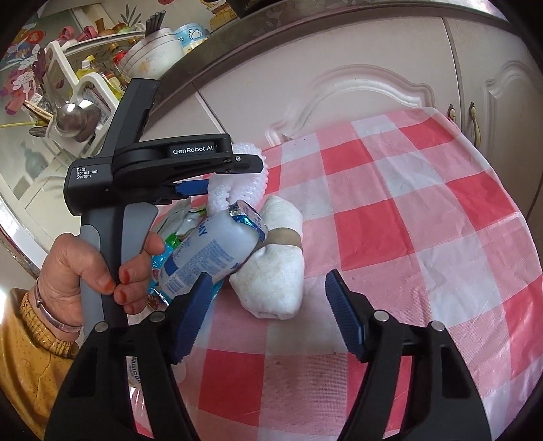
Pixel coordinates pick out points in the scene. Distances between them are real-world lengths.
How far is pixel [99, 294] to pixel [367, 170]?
0.257 metres
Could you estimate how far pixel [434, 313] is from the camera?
0.085 metres
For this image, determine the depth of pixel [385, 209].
0.150 metres
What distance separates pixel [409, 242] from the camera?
0.122 metres
